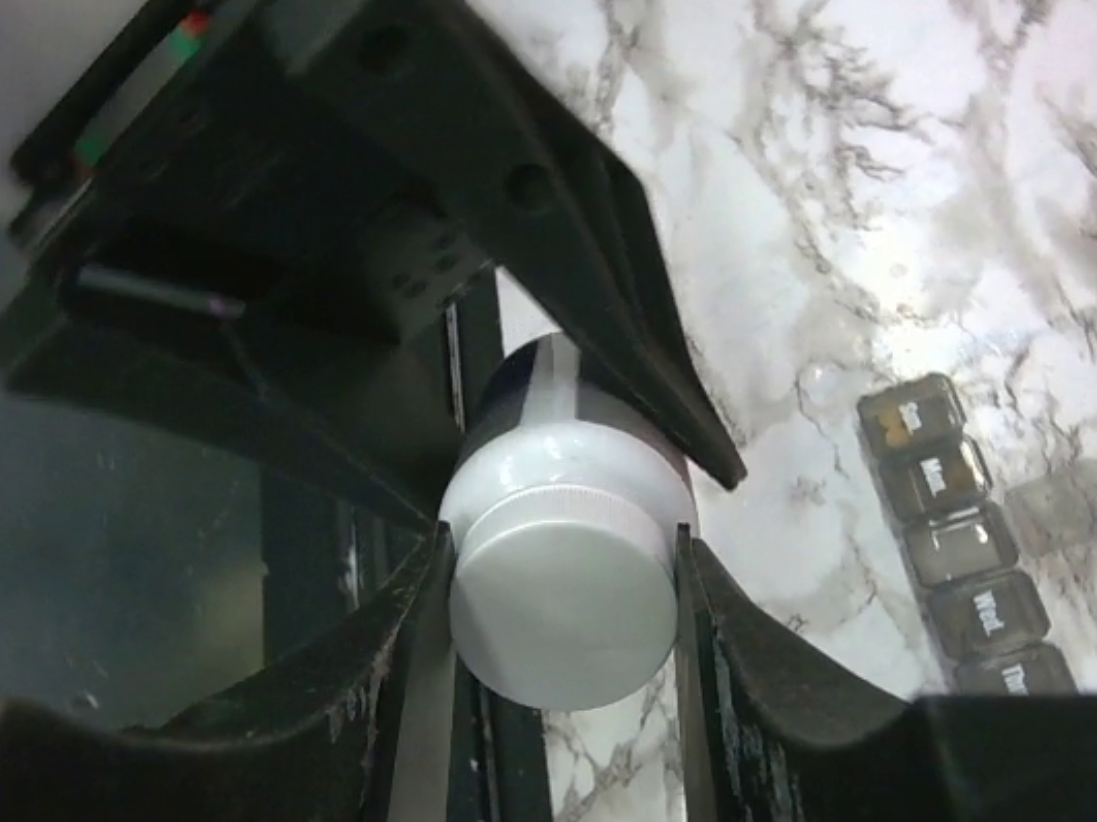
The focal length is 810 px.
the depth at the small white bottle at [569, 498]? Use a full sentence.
The camera is separated from the small white bottle at [569, 498] by 132 millimeters.
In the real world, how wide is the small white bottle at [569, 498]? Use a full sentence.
The small white bottle at [569, 498] has a width of 42 millimeters.
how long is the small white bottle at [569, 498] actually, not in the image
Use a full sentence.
At full length, the small white bottle at [569, 498] measures close to 61 millimeters.
